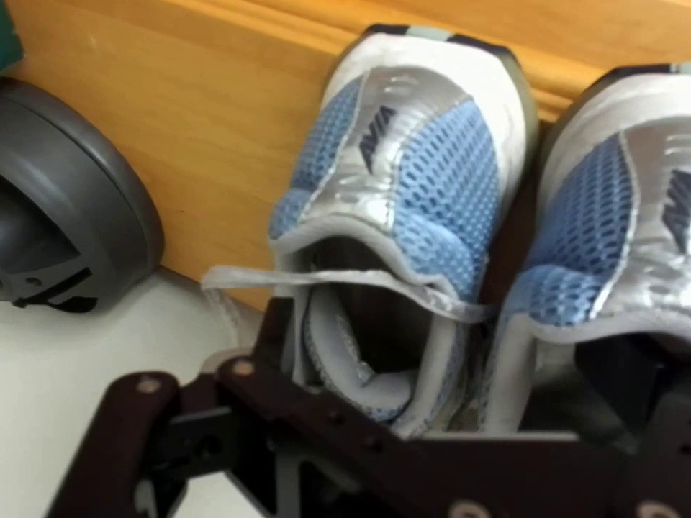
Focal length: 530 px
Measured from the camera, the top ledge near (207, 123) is 27.8 cm away.
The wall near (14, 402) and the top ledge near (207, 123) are 24.0 cm apart.
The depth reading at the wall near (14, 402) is 35.4 cm.
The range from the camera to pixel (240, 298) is 38.8 cm.
